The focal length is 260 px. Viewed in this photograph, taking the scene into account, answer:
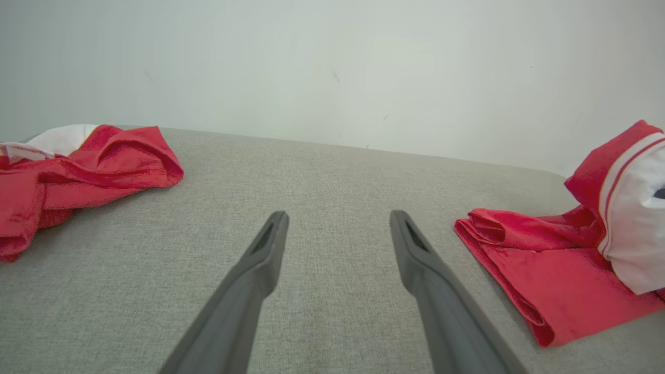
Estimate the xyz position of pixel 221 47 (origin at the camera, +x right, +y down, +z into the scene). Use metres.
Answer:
(-0.235, -0.281, 0.535)

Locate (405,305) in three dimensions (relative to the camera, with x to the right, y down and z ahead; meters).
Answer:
(0.054, 0.092, 0.186)

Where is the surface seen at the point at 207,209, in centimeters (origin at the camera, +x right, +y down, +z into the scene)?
(-11.3, 2.7, 23.1)

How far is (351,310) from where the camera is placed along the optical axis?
0.177 meters

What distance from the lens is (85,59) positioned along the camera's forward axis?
49.9cm

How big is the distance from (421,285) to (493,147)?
900 mm

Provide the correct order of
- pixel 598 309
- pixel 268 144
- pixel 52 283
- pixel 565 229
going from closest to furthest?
pixel 52 283, pixel 598 309, pixel 565 229, pixel 268 144

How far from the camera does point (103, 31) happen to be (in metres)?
0.479

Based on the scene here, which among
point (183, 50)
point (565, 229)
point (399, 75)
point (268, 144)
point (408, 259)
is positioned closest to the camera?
point (408, 259)

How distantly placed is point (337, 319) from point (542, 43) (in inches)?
34.18

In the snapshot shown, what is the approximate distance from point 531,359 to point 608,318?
0.323ft

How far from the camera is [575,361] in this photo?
169 mm

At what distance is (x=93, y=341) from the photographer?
0.134 metres

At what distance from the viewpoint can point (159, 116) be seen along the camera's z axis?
587 mm

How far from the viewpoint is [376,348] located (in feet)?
0.526

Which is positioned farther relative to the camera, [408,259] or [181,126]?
[181,126]

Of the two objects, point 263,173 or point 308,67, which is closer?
point 263,173

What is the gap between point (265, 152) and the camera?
1.135 feet

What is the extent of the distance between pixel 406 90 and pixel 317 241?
569 millimetres

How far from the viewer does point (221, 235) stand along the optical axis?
0.209 metres

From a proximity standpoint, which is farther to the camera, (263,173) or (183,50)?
(183,50)

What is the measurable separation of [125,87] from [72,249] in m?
0.514

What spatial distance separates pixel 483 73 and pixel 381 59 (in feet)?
0.973
